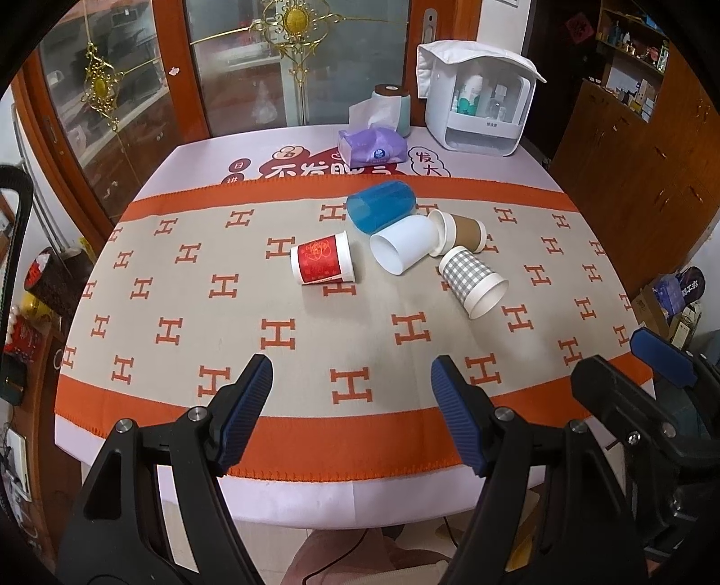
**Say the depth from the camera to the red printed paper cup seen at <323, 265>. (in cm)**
36.3cm

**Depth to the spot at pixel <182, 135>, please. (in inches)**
27.2in

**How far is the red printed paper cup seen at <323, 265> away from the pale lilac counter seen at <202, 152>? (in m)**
0.621m

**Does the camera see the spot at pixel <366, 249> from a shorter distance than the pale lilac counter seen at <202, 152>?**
yes

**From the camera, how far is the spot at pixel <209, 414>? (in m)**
0.077m

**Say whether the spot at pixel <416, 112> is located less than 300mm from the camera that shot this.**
no

